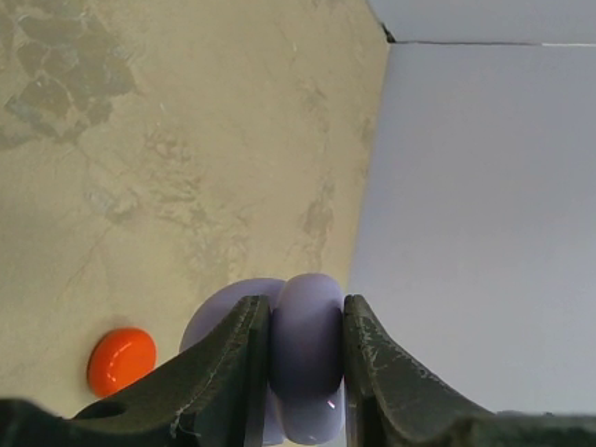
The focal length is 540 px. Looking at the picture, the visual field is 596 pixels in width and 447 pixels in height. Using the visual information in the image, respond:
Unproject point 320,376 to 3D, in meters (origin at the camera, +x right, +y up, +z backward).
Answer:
(0.006, -0.038, -0.135)

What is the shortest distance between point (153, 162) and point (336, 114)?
1.094 ft

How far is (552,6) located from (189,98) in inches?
20.66

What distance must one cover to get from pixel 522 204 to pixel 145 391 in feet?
2.395

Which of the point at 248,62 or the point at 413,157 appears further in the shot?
the point at 413,157

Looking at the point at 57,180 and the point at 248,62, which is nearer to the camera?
the point at 57,180

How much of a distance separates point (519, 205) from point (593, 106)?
17.3cm

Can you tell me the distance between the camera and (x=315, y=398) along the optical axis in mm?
136

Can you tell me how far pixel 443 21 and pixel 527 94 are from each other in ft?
0.530

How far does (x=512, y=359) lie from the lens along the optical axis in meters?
0.698

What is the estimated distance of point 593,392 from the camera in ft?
2.148

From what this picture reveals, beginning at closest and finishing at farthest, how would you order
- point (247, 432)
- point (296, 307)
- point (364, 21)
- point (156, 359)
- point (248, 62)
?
point (247, 432) → point (296, 307) → point (156, 359) → point (248, 62) → point (364, 21)

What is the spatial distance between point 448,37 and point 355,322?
78.4 centimetres

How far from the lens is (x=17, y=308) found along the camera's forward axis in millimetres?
298

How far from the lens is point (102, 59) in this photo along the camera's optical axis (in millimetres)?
326

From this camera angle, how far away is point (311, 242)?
2.107 ft

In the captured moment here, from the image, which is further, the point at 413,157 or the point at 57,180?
the point at 413,157

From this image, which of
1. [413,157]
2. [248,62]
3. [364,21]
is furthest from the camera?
[413,157]

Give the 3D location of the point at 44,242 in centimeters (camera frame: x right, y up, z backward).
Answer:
(-14.2, -1.1, -30.9)

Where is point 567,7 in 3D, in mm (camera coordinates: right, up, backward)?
(350, 280, -664)

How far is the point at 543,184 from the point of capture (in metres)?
0.723

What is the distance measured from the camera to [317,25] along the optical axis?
1.905 ft

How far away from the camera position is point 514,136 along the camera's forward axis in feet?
2.460
